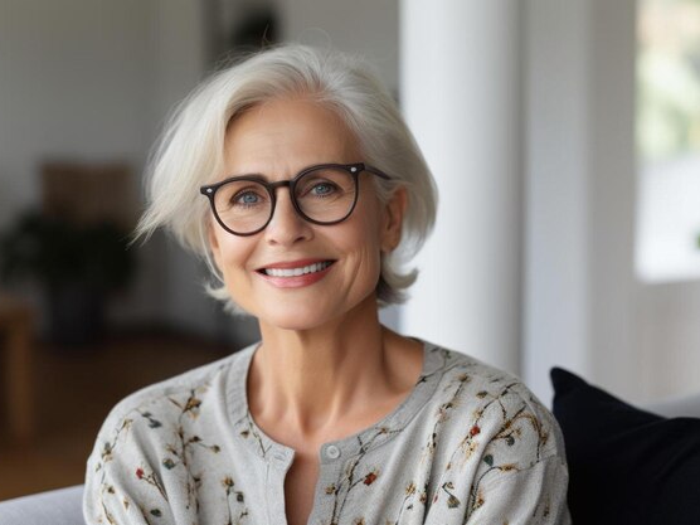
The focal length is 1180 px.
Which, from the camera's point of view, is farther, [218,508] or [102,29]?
[102,29]

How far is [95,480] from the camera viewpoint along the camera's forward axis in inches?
61.4

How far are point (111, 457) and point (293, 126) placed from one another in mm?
498

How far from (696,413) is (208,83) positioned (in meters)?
0.97

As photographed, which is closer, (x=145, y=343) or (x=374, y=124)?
(x=374, y=124)

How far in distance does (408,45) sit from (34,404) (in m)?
1.63

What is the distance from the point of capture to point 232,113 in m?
1.55

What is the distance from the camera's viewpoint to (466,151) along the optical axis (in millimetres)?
2671

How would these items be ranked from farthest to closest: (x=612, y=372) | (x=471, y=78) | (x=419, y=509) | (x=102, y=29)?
(x=612, y=372)
(x=102, y=29)
(x=471, y=78)
(x=419, y=509)

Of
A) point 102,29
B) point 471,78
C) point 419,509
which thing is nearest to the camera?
point 419,509

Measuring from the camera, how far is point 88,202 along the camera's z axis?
139 inches

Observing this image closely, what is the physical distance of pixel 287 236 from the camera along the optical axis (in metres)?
1.51

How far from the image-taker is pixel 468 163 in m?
2.67

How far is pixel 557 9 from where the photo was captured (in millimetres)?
3879

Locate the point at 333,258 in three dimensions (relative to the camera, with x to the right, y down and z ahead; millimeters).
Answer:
(-22, -5, 1541)

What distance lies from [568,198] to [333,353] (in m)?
2.44

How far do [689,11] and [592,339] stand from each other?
1.40 metres

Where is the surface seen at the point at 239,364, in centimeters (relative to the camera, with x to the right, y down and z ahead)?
(-16, 15, 170)

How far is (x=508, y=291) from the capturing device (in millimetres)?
2749

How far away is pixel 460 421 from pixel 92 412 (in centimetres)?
230

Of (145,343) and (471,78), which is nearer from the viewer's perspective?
(471,78)

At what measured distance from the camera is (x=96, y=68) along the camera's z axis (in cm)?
344

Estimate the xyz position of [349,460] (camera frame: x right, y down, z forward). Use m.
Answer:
(0.00, 0.26, 1.55)
